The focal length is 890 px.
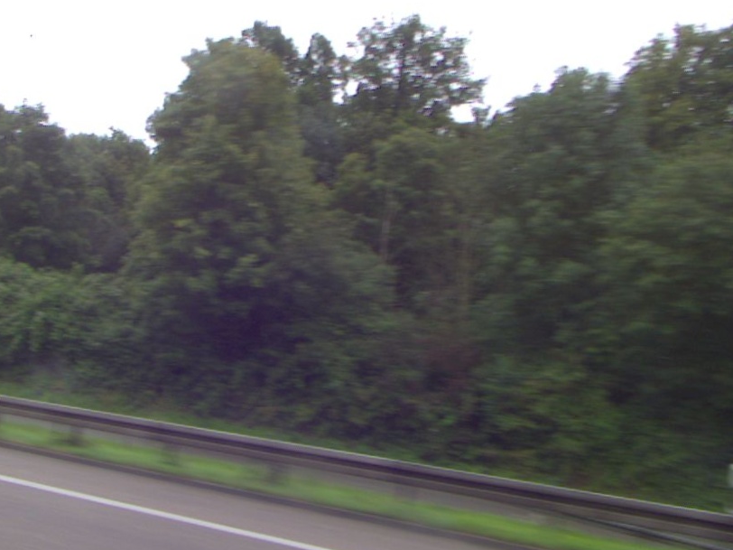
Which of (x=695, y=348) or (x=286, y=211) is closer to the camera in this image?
(x=695, y=348)

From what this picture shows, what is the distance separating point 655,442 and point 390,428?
806 cm

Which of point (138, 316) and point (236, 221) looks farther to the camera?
point (138, 316)

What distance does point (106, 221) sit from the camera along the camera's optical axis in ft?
181

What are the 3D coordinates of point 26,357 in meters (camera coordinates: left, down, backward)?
(13.80, 3.08, -34.58)

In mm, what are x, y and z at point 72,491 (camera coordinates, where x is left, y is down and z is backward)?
(3581, 2538, -10362)

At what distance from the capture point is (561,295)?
32.9m

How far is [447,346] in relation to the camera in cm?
3038

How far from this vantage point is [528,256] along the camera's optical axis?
32390mm

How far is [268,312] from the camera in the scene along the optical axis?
33.0m

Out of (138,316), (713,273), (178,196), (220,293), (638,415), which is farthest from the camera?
(138,316)

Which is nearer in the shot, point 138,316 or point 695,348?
point 695,348

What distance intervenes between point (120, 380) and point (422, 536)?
2396cm

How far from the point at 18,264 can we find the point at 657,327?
26.1 meters

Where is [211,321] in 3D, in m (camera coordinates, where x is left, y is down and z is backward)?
(5.85, 1.62, -33.45)

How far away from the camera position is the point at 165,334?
107ft

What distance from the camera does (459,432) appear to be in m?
29.7

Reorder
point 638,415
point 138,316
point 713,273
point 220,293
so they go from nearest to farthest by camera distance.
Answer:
point 713,273, point 638,415, point 220,293, point 138,316

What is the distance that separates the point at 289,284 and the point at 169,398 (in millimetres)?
6275

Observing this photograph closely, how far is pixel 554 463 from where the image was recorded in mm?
29010

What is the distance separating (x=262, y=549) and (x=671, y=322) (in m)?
22.6

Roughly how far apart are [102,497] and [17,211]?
38.7 meters

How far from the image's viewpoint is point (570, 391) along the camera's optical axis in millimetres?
29507
